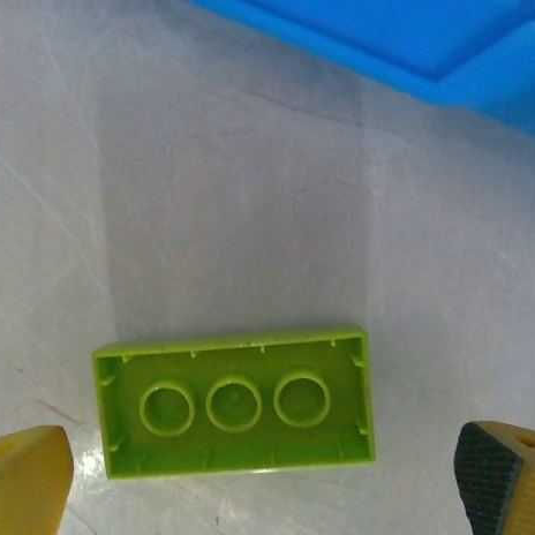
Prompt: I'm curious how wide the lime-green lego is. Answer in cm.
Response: 3.1 centimetres

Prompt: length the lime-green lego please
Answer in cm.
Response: 6.3 centimetres

